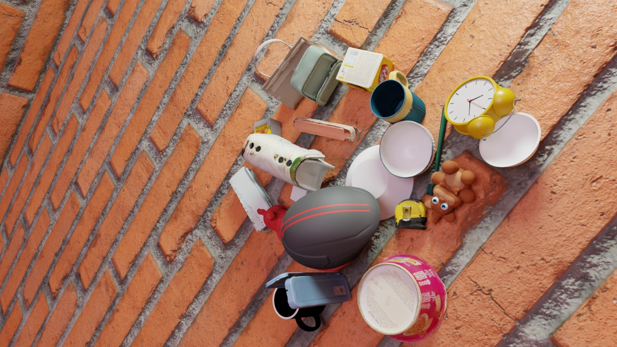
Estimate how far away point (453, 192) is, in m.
0.837
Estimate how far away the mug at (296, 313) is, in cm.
101.6
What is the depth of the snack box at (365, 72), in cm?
104.1
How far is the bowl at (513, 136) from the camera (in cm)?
81.2
